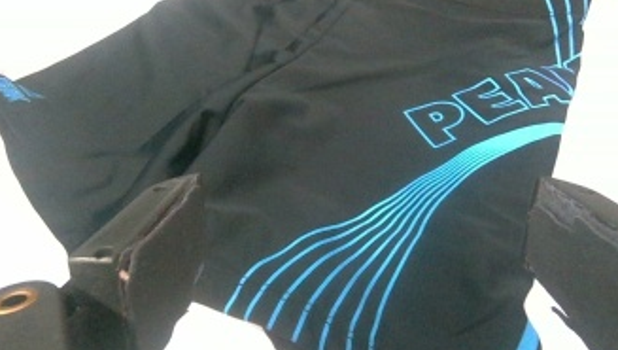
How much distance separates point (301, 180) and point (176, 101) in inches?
4.57

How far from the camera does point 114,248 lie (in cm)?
6.6

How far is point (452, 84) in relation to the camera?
267mm

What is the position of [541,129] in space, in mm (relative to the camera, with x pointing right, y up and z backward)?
(135, 26, -232)

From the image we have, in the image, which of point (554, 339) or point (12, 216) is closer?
point (554, 339)

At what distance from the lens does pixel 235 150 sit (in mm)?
244

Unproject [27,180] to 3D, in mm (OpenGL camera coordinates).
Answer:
(-170, -3, -252)

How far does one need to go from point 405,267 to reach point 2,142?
10.68 inches

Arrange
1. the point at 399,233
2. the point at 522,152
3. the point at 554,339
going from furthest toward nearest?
the point at 522,152 → the point at 399,233 → the point at 554,339

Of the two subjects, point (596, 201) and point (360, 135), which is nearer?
point (596, 201)

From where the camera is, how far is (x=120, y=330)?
66mm

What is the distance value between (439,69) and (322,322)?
0.620 ft

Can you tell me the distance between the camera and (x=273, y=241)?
204 millimetres

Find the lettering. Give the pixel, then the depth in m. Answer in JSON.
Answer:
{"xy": [499, 106], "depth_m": 0.247}

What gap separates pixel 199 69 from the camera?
306 mm

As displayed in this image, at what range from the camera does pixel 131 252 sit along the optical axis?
0.219 feet

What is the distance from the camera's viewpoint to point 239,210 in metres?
0.217

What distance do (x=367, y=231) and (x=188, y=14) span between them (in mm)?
273
